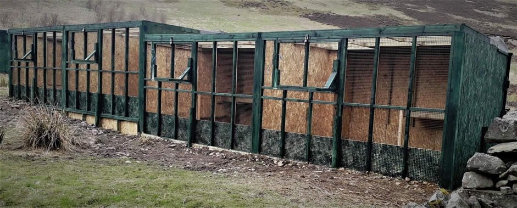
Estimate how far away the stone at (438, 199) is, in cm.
513.7
